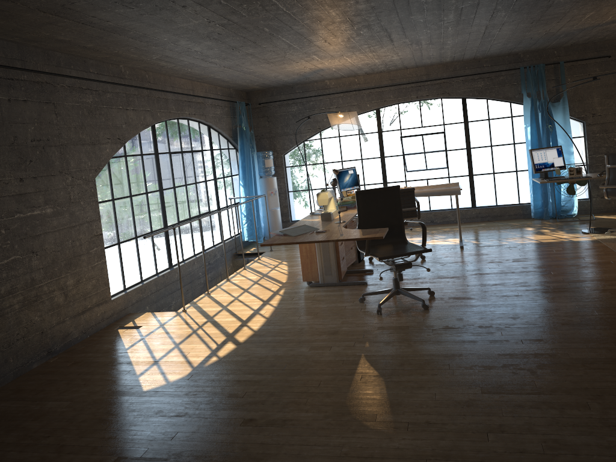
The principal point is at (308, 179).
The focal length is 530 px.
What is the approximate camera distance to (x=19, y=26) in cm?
374

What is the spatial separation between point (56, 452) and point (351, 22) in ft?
12.6

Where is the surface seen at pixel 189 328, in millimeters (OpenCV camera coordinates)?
(-1028, 1294, 4619)

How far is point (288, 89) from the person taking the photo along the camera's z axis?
29.3 feet

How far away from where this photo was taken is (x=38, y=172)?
430cm

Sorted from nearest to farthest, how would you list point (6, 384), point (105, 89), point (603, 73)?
point (6, 384) < point (105, 89) < point (603, 73)

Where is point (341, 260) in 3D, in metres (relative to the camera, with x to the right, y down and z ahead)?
(0.36, 0.86, 5.67)

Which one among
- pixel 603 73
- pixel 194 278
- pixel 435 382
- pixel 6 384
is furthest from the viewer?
pixel 603 73

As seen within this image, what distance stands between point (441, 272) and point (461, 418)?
296cm

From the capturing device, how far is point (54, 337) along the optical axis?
4.30m

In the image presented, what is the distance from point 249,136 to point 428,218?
3.15 metres

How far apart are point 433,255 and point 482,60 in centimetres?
348

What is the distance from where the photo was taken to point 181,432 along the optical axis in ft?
9.34

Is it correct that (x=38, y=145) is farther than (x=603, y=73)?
No

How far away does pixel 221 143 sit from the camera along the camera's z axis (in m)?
28.9

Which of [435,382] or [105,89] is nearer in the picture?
[435,382]

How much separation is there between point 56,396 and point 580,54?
7.83 meters

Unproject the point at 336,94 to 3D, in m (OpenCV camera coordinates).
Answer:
(0.47, -1.39, 8.74)

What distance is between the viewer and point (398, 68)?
27.1ft

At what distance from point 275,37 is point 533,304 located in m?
3.25

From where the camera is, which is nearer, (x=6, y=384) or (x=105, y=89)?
(x=6, y=384)

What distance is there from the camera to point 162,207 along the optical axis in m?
6.22

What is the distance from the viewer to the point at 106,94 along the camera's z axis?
5.28 metres
